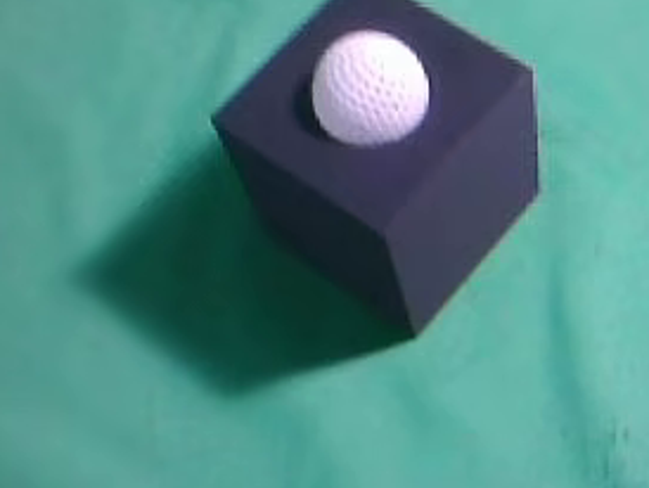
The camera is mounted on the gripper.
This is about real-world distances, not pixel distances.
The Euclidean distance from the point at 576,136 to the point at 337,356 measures 139 mm.
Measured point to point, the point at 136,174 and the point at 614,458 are 240 mm apart.
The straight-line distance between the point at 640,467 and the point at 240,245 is 187 mm.
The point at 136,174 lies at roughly 517 mm from the camera.
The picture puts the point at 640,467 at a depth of 404 mm.
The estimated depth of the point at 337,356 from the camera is 452 mm.
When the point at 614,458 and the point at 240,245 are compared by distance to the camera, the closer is the point at 614,458.
